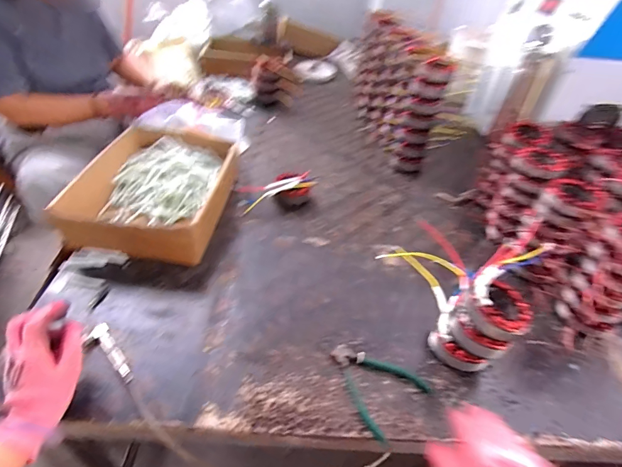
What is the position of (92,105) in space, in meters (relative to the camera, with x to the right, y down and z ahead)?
(-0.551, -0.323, 0.908)

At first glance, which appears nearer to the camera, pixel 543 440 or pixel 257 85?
pixel 543 440

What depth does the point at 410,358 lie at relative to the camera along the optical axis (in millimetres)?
544

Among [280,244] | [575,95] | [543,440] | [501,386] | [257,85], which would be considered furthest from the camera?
[257,85]

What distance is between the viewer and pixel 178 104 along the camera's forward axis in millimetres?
824

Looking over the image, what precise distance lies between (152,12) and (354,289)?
151.4 centimetres

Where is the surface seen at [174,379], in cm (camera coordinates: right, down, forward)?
(-18.4, 19.6, 48.1)

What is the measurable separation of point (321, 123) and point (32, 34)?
739 mm

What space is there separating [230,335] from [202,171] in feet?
1.308

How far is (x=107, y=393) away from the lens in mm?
465

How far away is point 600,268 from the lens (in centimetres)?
53.4

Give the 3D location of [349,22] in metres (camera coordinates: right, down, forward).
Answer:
(0.227, -1.263, 2.159)

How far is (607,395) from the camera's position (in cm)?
52.3

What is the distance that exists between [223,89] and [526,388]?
1.149 metres

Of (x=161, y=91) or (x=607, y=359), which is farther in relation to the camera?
(x=161, y=91)

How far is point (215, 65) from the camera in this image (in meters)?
1.322

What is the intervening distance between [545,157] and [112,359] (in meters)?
0.799

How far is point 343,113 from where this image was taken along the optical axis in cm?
118.2

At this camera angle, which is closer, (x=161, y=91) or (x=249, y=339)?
(x=249, y=339)

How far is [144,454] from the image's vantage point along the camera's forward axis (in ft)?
2.786

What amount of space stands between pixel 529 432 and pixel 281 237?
502 mm

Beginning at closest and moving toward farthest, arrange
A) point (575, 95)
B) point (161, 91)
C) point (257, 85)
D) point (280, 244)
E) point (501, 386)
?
point (501, 386), point (280, 244), point (575, 95), point (161, 91), point (257, 85)

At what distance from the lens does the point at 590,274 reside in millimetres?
567
